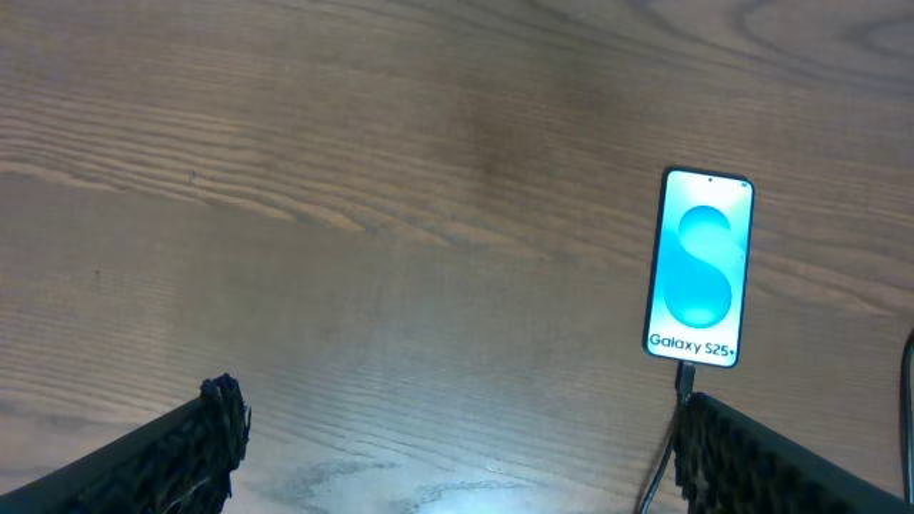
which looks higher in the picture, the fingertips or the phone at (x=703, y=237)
In the picture, the phone at (x=703, y=237) appears higher than the fingertips.

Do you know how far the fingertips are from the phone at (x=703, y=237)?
It measures 35.2 centimeters.

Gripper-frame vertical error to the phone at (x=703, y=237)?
The gripper should go 8.1 centimeters down.

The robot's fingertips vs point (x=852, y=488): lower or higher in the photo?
The robot's fingertips are higher in the photo.

